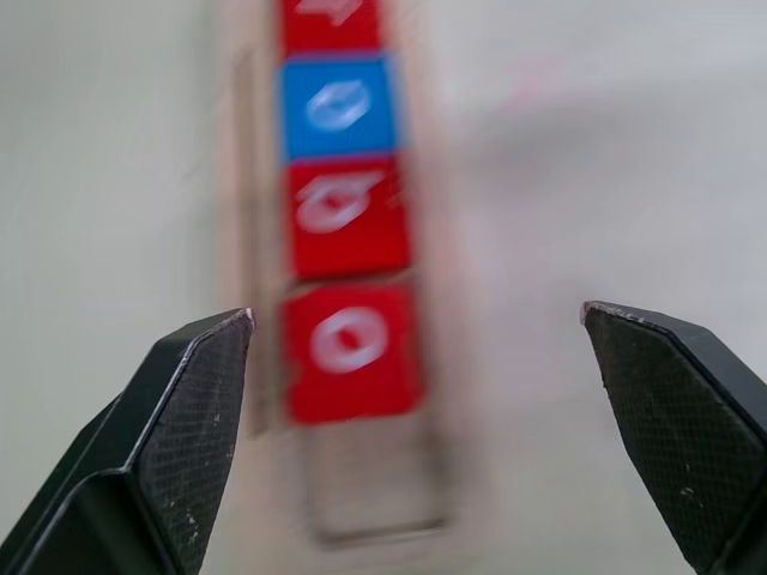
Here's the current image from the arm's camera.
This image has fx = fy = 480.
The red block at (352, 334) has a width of 3.1 cm.
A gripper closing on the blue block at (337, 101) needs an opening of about 3.0 cm.
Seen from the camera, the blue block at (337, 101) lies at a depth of 13.0 cm.
